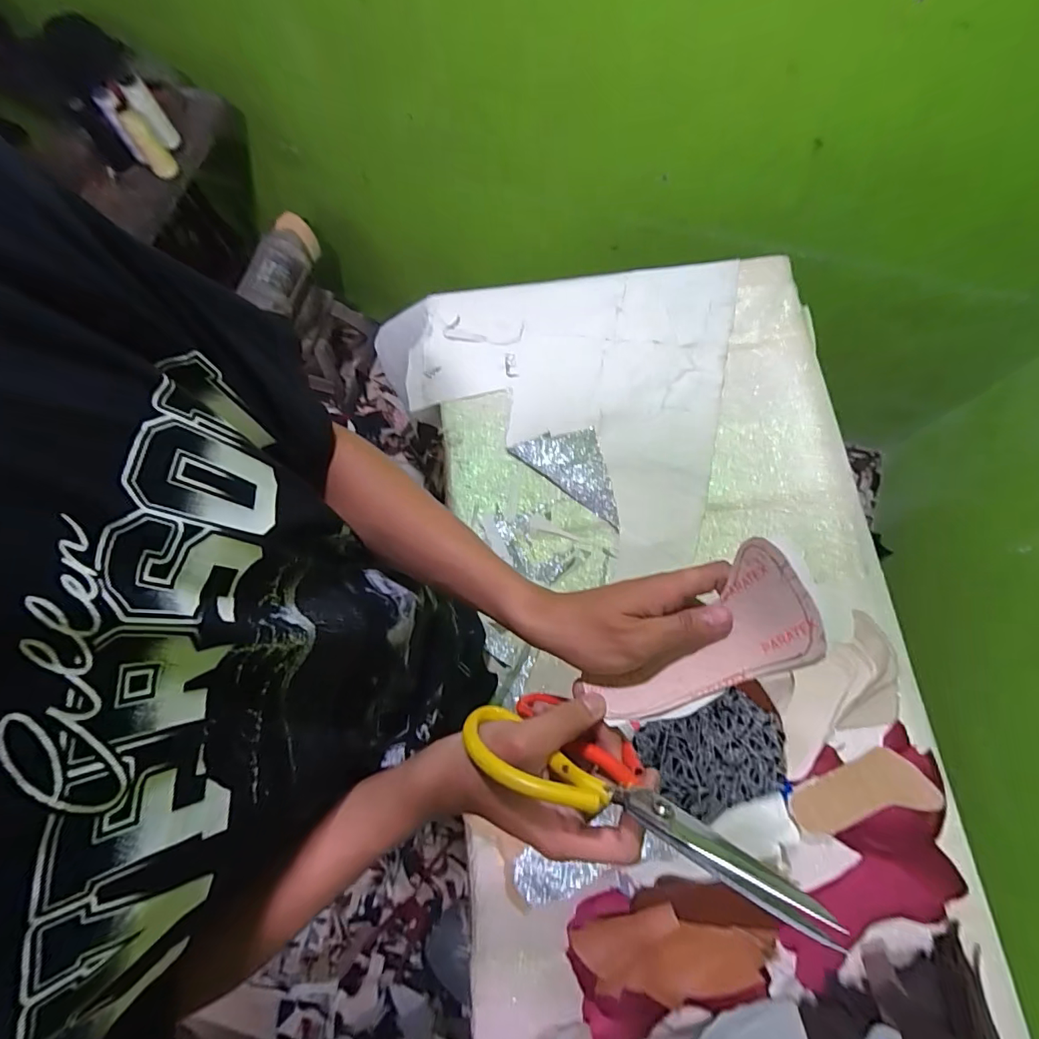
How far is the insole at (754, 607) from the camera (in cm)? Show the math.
Edge pixels: (609, 724), (805, 586)
Physical size ≈ 15.0 cm
Apparent size = √((805 − 609)² + (724 − 586)²) = 240 px
Focal length ≈ 490 px
Distance from the camera = focal length × physical size / apparent size = 490 × 15.0 / 240 = 30.6 cm
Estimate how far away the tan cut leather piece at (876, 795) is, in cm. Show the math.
Edge pixels: (790, 811), (931, 780)
Physical size ≈ 17.7 cm
Apparent size = √((931 − 790)² + (811 − 780)²) = 144 px
Distance from the camera = focal length × physical size / apparent size = 490 × 17.7 / 144 = 60.2 cm
